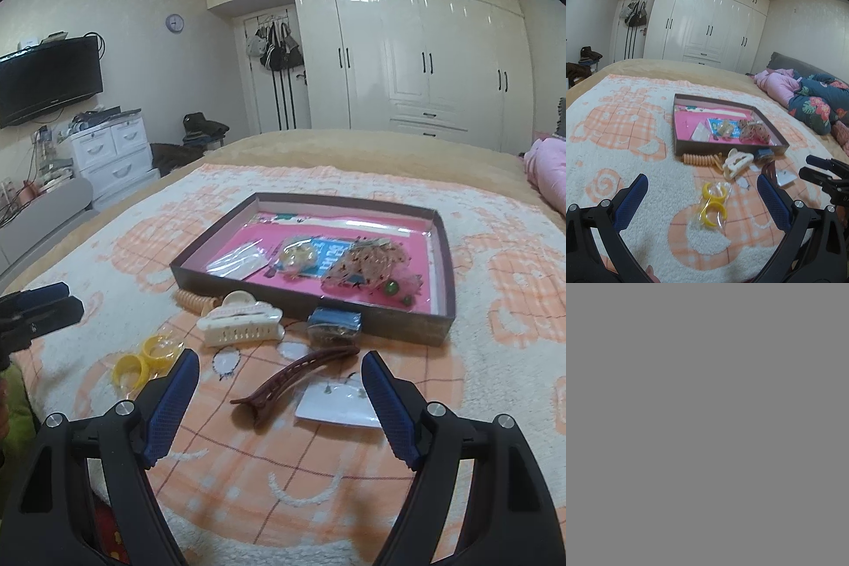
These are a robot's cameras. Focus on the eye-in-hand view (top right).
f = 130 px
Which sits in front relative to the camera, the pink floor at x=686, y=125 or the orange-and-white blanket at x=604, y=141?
The orange-and-white blanket.

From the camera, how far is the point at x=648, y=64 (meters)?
Approx. 0.99 m.

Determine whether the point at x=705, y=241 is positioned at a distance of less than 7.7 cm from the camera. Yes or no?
No.

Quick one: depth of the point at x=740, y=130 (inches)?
Approx. 15 in.

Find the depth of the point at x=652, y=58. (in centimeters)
Approx. 206 cm.

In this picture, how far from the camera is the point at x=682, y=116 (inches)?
Approx. 14 in.

